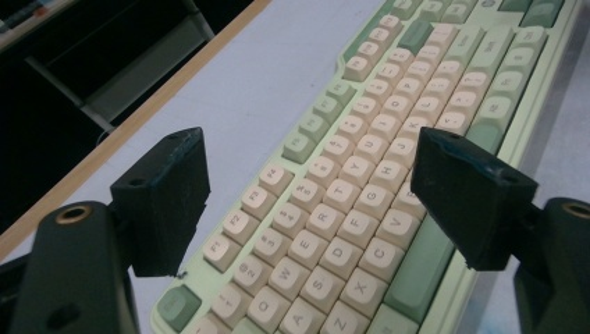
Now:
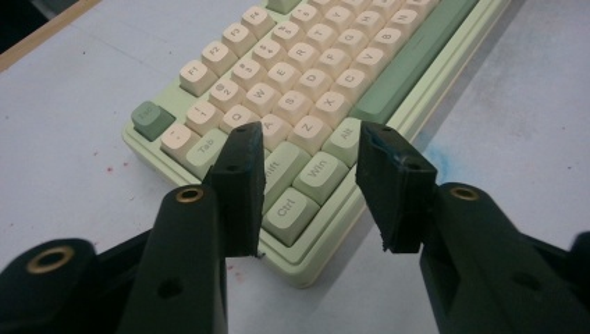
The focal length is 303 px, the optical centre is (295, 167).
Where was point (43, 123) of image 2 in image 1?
hidden
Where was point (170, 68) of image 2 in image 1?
hidden
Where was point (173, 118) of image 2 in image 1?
[199, 303]
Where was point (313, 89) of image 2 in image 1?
[342, 268]
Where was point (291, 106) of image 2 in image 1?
[320, 292]
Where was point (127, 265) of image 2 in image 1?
on the gripper
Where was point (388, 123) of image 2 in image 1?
[432, 310]
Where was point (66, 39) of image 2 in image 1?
[102, 180]
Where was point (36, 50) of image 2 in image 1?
[77, 193]
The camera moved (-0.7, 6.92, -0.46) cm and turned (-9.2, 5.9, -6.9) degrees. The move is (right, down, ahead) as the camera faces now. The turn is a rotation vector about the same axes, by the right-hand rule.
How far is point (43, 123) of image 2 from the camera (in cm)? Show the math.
In image 1: hidden, so can't triangulate
Depth ≈ 25.3 cm
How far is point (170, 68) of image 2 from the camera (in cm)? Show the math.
In image 1: hidden, so can't triangulate
Depth ≈ 25.4 cm
